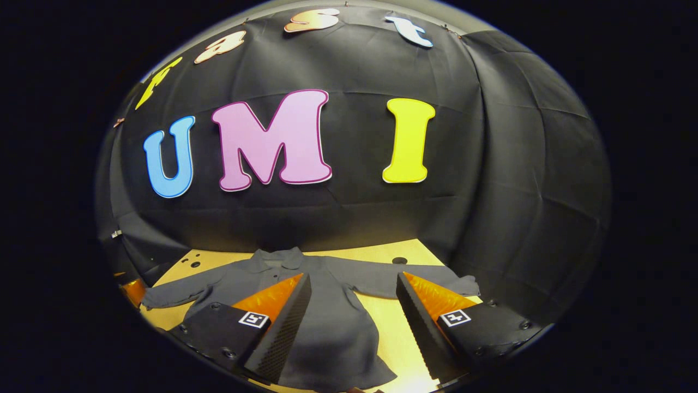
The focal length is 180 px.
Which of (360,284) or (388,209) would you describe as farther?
(388,209)

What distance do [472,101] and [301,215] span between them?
2.786 ft

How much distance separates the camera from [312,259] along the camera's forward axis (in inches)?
23.81

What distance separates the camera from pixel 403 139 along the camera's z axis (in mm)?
503

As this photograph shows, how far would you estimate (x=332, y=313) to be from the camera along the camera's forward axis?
0.347 metres

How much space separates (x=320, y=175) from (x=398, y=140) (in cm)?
26.9

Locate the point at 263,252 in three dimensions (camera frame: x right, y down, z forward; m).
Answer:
(-0.333, 0.226, 0.583)

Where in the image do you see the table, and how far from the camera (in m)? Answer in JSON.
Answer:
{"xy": [389, 322], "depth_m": 0.309}

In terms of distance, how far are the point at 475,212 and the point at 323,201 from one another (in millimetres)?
640

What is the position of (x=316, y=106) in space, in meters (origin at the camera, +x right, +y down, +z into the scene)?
(-0.095, -0.299, 0.414)

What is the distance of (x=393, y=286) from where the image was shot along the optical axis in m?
0.431

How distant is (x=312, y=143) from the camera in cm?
45.7

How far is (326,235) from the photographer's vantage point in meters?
0.617

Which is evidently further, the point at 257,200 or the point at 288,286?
the point at 257,200

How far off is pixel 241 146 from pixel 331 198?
336 millimetres

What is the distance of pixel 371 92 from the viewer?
0.426 meters

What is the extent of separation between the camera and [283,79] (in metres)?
0.359

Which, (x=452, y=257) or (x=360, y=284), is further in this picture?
(x=452, y=257)
